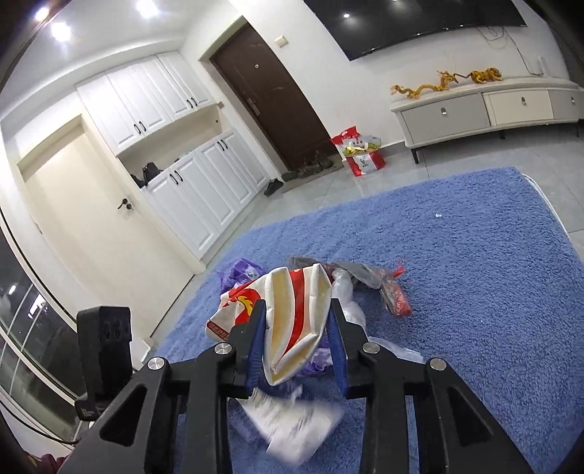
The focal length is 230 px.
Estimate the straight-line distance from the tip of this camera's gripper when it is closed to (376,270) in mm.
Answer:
83

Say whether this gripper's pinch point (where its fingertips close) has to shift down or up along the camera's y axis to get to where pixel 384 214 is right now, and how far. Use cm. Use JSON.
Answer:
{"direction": "up", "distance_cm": 8.0}

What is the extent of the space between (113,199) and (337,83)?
2042 millimetres

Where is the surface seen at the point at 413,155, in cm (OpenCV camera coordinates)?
(77.4, -61.6, 125.6)

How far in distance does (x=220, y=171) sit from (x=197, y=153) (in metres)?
0.323

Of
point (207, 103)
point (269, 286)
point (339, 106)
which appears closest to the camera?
point (269, 286)

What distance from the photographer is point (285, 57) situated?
1.289 m

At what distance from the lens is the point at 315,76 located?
1347 millimetres

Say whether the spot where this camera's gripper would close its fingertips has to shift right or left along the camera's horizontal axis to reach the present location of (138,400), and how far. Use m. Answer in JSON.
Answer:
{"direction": "left", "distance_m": 0.057}

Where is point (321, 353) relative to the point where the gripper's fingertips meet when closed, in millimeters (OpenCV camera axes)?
(16, 38, 19)

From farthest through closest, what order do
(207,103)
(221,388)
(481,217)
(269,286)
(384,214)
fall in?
(207,103), (384,214), (481,217), (269,286), (221,388)

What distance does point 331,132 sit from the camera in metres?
1.673

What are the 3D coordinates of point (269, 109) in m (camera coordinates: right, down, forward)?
(-0.327, -1.650, 2.294)

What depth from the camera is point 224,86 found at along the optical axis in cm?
210.6

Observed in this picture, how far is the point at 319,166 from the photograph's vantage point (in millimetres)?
2153

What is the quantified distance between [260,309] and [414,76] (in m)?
1.739

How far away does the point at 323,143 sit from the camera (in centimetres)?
232.8

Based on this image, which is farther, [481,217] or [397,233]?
[397,233]

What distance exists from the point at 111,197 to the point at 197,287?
1.125 m

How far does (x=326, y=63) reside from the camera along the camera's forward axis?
1.233m

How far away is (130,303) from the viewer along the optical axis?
4.826 ft

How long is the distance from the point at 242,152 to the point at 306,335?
2.699 meters

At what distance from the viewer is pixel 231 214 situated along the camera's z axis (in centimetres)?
225.9

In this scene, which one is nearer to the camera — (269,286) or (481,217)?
(269,286)

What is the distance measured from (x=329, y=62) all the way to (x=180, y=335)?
5.951ft

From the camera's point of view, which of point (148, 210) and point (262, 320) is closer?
point (262, 320)

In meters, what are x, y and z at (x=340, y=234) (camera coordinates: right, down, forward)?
(0.058, -0.019, 0.295)
